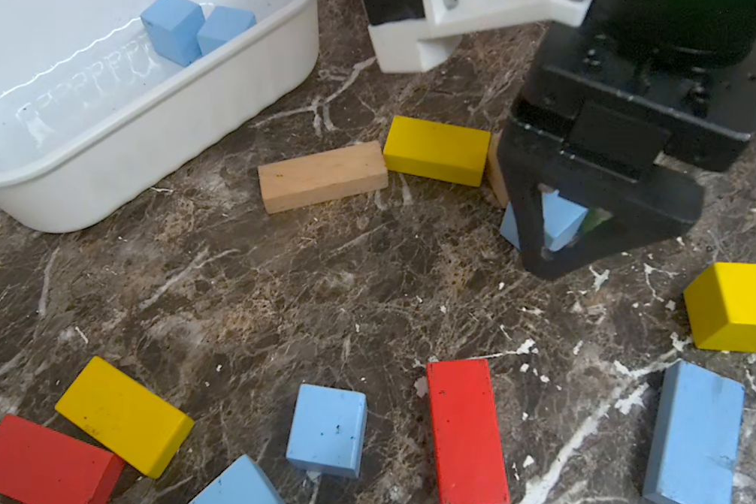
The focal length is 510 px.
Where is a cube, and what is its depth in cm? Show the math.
Position in the image: (736, 298)
Edges: (729, 263), (750, 351)
Span in pixels = √((750 − 729)² + (351 − 263)²) = 90 px
True span ≈ 4.2 cm
Distance = focal length × true span / span in pixels = 510 × 4.2 / 90 = 23.8 cm
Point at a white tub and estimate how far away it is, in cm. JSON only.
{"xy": [45, 110], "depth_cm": 34.8}
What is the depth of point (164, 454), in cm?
23.3
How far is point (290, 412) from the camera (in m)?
0.249
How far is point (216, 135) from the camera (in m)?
0.319
